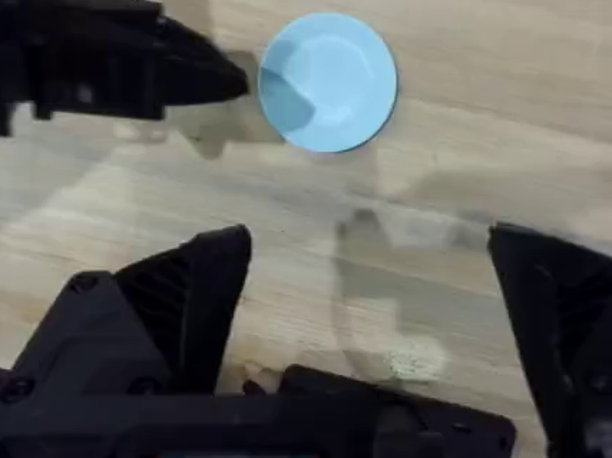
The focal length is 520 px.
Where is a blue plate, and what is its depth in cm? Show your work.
Position in the image: (327, 80)
Edge pixels: (257, 83), (397, 83)
Span in the image = 397 − 257 = 140 px
Actual span ≈ 11.6 cm
Depth = focal length × actual span ÷ span in the image = 520 × 11.6 ÷ 140 = 43.1 cm
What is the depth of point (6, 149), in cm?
45.7
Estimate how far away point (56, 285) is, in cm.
45.9
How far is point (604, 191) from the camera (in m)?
0.429
